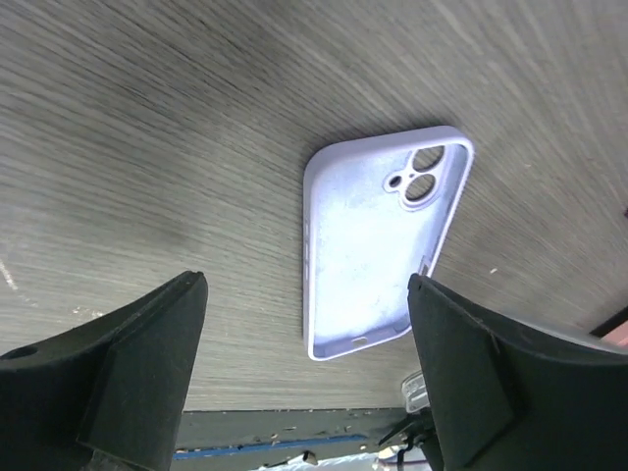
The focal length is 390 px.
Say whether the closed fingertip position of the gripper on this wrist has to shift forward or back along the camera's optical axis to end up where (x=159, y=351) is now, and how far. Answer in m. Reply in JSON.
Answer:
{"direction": "back", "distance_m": 0.044}

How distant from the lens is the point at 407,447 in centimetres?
52.3

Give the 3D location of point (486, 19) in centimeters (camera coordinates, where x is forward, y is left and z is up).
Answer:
(13.7, -6.1, 7.8)

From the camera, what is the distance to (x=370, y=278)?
0.21 m

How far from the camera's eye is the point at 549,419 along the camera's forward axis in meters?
0.06

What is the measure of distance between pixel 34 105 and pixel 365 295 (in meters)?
0.18

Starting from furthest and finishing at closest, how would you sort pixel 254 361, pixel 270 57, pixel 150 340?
pixel 254 361
pixel 270 57
pixel 150 340

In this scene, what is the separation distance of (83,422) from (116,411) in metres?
0.01

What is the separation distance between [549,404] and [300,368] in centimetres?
22.5

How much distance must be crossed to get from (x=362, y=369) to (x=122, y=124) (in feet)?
0.86

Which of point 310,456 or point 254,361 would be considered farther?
point 310,456

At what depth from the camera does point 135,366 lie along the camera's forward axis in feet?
0.30

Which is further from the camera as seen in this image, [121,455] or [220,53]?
[220,53]

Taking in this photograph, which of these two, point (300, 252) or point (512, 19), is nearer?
point (512, 19)

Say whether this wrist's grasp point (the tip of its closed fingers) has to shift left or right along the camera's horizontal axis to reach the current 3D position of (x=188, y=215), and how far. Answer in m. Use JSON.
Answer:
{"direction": "left", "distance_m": 0.045}

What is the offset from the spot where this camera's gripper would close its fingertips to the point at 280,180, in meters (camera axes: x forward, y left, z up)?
(0.004, 0.010, 0.041)

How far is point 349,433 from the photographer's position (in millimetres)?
423

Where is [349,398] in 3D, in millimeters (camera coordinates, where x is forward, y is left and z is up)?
(350, -32, -147)

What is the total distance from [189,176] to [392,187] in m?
0.09

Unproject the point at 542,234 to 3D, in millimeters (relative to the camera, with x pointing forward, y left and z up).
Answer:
(264, -157, 3)

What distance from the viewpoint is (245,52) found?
0.12 metres

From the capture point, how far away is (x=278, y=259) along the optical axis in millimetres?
185

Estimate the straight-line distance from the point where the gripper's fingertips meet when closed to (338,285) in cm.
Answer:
6.2

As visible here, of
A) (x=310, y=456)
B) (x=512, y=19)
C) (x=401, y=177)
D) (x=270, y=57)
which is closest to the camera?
(x=270, y=57)

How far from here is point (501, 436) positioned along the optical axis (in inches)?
3.10

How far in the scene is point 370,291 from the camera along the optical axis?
8.86 inches

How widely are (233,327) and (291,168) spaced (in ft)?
0.33
